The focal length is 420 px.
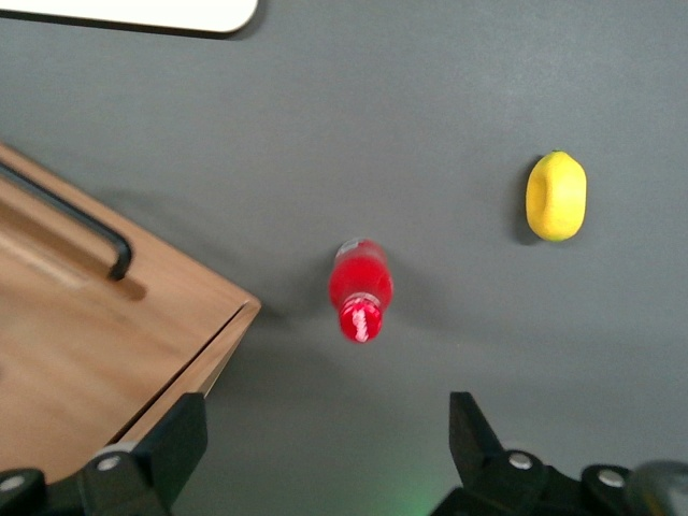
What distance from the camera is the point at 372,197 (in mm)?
425

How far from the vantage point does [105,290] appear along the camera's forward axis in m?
0.29

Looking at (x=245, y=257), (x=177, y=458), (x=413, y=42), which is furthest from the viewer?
(x=245, y=257)

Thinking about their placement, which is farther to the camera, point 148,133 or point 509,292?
point 509,292

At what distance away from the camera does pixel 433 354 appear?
0.46 meters

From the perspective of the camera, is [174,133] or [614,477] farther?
[174,133]

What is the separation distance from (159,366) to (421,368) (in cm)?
29.5

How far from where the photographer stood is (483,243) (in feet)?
1.43

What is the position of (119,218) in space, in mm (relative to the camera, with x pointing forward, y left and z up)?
(418, 233, 40)

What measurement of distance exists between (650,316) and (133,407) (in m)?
0.51

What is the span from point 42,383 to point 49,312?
0.06 m

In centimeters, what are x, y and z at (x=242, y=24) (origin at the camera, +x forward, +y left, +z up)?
(38.5, 10.0, 22.0)

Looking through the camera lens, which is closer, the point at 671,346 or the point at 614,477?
the point at 614,477

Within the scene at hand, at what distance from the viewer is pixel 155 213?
0.43m

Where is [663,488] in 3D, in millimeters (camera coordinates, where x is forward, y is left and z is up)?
(87, -66, -49)

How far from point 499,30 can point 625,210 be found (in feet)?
0.73

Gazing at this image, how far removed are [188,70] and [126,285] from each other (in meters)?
0.22

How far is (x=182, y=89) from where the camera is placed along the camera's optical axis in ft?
1.32

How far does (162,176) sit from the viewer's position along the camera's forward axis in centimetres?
42.0

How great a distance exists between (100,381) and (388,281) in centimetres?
20.5

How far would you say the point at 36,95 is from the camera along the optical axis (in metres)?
0.40

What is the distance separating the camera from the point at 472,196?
1.394 ft

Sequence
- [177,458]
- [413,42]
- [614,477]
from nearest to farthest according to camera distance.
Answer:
[614,477] → [177,458] → [413,42]
